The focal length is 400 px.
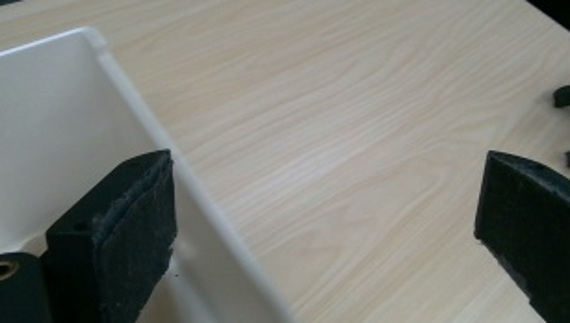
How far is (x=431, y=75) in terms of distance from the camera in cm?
42.3

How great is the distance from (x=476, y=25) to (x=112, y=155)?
0.44 m

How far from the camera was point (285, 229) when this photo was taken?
30.5 centimetres

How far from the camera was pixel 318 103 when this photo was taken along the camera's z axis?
37.5cm

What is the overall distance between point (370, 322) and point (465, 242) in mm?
107

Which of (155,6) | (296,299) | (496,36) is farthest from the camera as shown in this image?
(496,36)

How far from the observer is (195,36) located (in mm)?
394

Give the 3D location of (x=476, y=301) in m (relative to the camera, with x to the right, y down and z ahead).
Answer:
(0.143, 0.105, 0.300)

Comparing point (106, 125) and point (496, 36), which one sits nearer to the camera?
point (106, 125)

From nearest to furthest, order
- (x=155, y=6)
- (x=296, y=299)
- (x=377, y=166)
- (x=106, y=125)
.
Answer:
(x=106, y=125) → (x=296, y=299) → (x=377, y=166) → (x=155, y=6)

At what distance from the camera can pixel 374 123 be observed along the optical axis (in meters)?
0.37

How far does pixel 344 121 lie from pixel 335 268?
13.7cm

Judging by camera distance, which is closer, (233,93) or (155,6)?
(233,93)

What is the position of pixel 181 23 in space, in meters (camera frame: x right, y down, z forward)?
(-0.104, -0.139, 0.401)

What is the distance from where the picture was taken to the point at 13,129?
206mm

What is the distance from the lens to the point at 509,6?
515mm

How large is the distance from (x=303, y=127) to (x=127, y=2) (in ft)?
0.73

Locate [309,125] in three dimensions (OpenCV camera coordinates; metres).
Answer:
(0.022, -0.033, 0.360)

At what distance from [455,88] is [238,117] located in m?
0.23

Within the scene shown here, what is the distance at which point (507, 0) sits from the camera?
0.52 m

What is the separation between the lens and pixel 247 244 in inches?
11.59

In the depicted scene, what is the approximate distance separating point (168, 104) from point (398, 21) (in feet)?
0.93

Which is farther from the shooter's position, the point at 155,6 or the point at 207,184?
the point at 155,6
